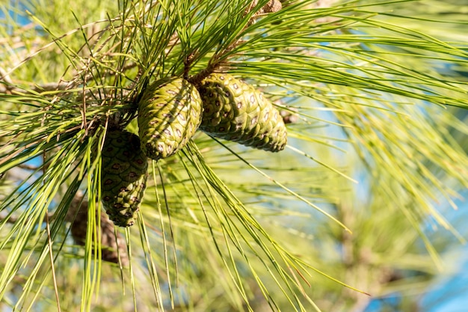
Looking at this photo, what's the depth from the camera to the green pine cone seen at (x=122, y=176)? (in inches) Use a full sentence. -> In camera coordinates, the green pine cone seen at (x=122, y=176) has a depth of 28.0 inches.
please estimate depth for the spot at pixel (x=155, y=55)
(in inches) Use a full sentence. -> Along the camera's viewing axis, the spot at pixel (x=155, y=55) is 29.2 inches out.
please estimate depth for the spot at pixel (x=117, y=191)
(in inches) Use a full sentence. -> From where the picture was taken, the spot at pixel (x=117, y=191) is about 27.9 inches away.
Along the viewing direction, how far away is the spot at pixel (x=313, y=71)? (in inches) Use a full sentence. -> In this image, the depth of the spot at pixel (x=313, y=71) is roughly 28.1 inches.
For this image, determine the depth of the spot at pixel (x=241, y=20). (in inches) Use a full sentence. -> The distance from the camera to the spot at pixel (x=241, y=20) is 28.0 inches.
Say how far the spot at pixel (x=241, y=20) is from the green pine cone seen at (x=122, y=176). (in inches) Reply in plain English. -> Straight-line distance, the spot at pixel (x=241, y=20) to the green pine cone seen at (x=122, y=176): 6.1 inches.
